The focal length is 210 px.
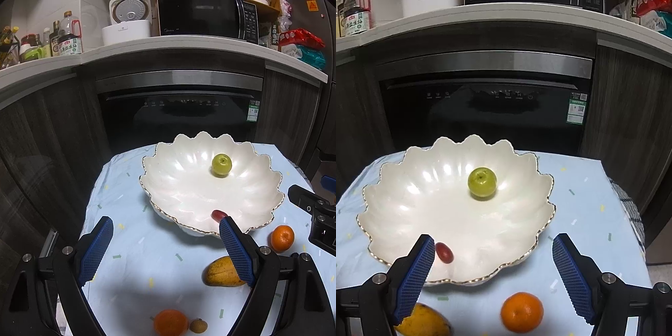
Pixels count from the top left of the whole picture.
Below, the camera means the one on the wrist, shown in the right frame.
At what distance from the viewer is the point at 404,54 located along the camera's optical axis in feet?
1.448

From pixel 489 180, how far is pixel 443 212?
91mm

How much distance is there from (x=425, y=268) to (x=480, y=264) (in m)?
0.162

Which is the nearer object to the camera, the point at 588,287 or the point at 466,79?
the point at 588,287

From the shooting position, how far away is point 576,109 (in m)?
0.479

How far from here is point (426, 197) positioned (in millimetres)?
341

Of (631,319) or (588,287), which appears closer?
(588,287)

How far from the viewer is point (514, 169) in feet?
1.167

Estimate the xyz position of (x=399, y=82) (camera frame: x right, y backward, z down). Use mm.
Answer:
(-289, -494, -249)

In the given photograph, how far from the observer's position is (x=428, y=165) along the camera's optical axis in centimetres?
36.6

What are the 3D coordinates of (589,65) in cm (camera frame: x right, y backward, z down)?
(20.0, -40.9, -24.0)

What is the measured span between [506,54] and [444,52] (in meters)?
0.154

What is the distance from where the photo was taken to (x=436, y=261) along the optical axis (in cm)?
24.2

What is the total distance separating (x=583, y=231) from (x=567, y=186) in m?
0.105

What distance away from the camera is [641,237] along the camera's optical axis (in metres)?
0.276

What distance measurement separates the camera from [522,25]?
37.9cm

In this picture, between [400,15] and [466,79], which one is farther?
[400,15]

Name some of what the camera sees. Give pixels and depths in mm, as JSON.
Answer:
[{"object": "mango", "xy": [424, 325], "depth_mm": 152}, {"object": "small red fruit", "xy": [444, 252], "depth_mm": 242}, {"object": "green fruit", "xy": [482, 183], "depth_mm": 320}, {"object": "blue-clothed worktop", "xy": [584, 206], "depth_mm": 334}, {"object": "white scalloped bowl", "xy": [397, 199], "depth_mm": 311}]
